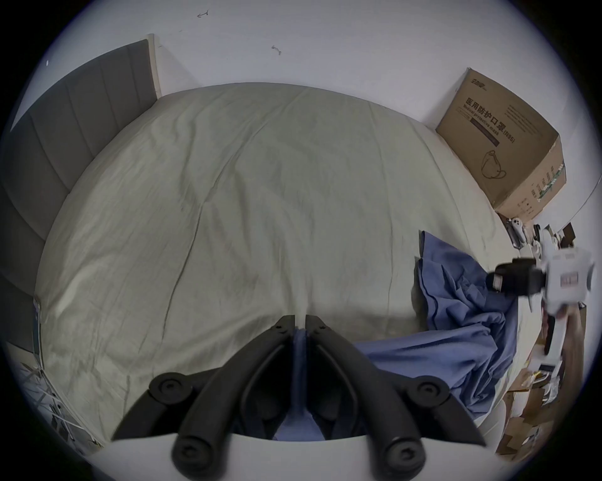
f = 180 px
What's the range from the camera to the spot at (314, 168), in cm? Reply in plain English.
I'd say 28.2 centimetres.

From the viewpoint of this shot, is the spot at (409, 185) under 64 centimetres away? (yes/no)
yes

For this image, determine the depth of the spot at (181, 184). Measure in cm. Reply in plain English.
22.7 centimetres from the camera.

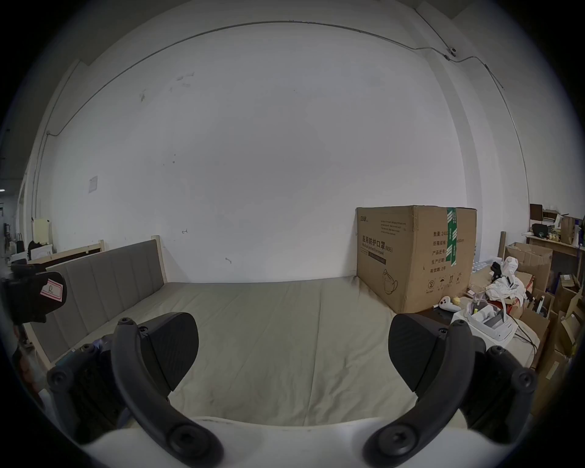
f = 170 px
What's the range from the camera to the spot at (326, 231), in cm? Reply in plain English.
I'd say 117.9 centimetres.

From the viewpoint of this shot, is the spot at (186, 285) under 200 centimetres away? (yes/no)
yes

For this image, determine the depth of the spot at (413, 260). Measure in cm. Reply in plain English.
59.3 centimetres from the camera.

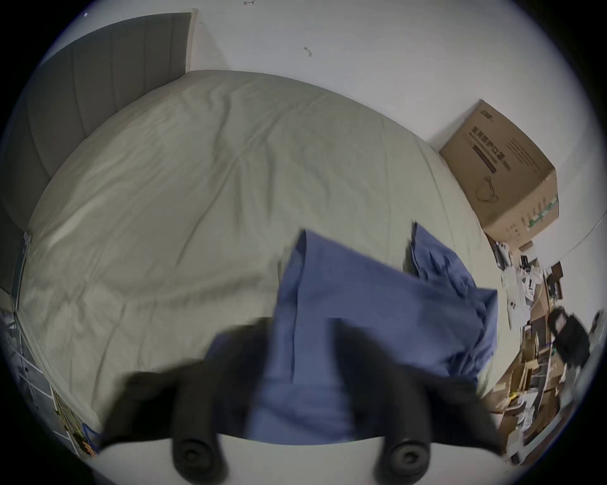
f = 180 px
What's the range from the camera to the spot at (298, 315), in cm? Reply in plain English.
I'd say 15.9 centimetres.

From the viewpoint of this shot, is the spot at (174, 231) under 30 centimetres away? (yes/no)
yes

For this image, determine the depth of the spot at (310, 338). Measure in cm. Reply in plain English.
14.9 centimetres from the camera.

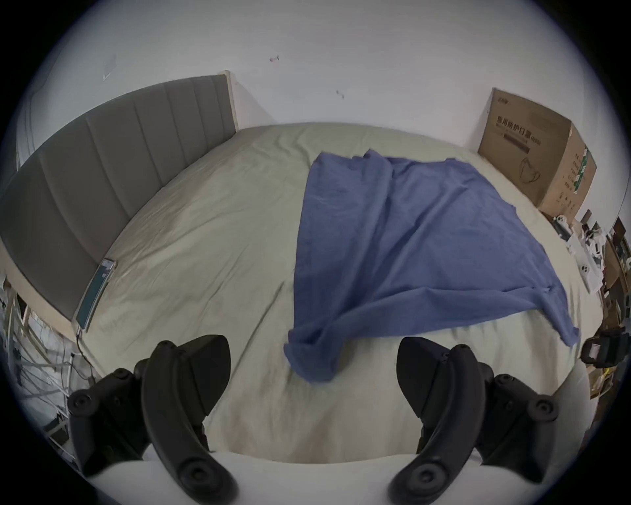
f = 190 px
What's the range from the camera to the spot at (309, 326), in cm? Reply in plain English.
I'd say 17.0 centimetres.

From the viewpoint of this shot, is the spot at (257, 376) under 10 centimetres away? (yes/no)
no

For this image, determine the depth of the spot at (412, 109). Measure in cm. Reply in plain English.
72.1 centimetres from the camera.

